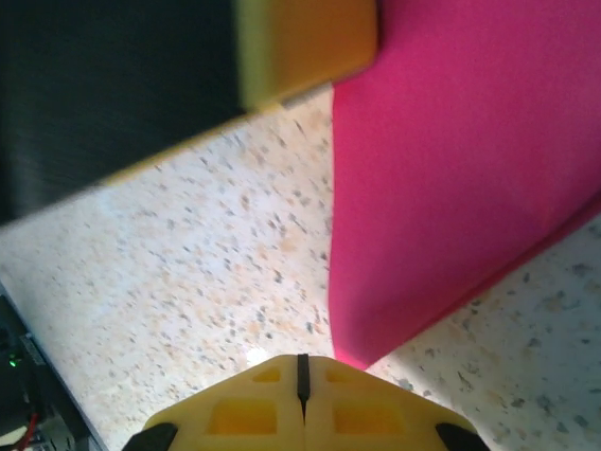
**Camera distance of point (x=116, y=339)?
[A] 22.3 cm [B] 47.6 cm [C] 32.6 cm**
[A] 22.3 cm

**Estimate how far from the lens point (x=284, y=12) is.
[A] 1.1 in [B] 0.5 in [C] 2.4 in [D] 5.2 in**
[C] 2.4 in

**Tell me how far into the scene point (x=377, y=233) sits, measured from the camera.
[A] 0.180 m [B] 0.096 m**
[B] 0.096 m

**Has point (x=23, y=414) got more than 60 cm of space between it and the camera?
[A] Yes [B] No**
[B] No

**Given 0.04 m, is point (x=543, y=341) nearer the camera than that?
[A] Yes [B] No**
[B] No

